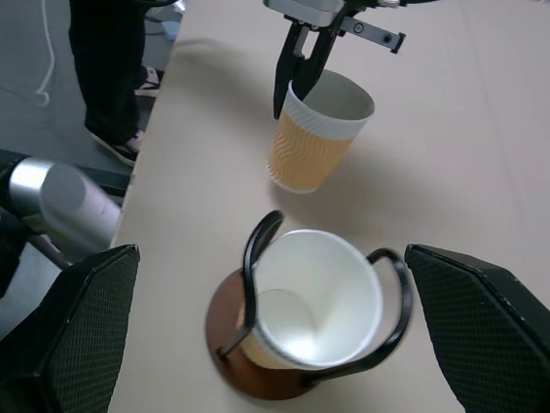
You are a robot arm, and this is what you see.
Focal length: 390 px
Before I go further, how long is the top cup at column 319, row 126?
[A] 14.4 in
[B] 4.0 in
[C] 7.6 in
[B]

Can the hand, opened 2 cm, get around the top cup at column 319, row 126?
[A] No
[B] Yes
[A]

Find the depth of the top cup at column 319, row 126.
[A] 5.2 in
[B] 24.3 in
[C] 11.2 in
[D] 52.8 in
[C]

